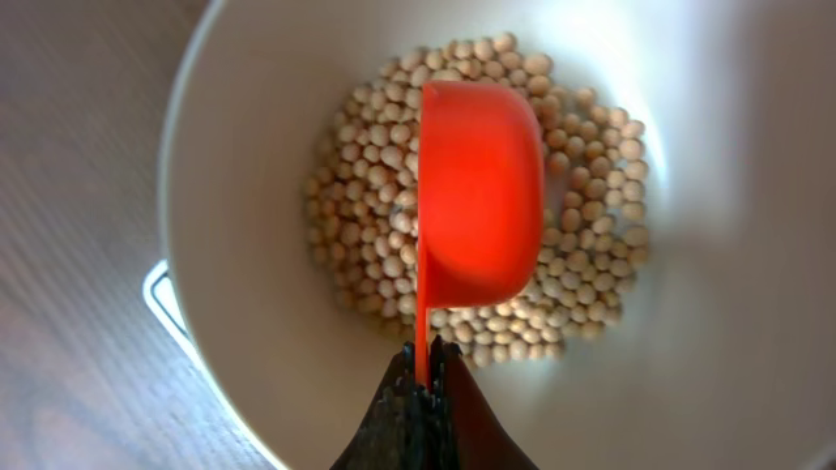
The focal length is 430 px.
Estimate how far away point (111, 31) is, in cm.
20.5
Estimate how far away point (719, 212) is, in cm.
12.6
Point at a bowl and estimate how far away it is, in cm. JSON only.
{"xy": [698, 391], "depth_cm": 11.6}
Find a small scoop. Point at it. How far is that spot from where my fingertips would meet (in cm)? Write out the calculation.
Where the fingertips would meet: pixel (413, 388), depth ≈ 9.5 cm
Small scoop: pixel (480, 162), depth ≈ 9.8 cm
Forward = object depth - fingertip depth = 9.8 - 9.5 = 0.3 cm
Right of the fingertips ≈ 1.5 cm
Down from the fingertips ≈ -5.1 cm
Straight-line distance = √(forward² + right² + down²) = √(0.3² + 1.5² + (-5.1)²) = 5.3 cm
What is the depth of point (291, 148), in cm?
12.9
